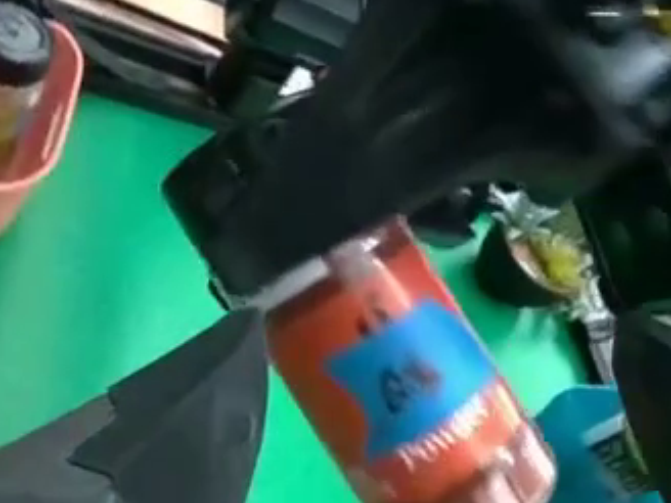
Prompt: How far ahead along the tool axis is the jar seen at x=412, y=395 from the TCP in inches?
Response: About 1 inch, forward only.

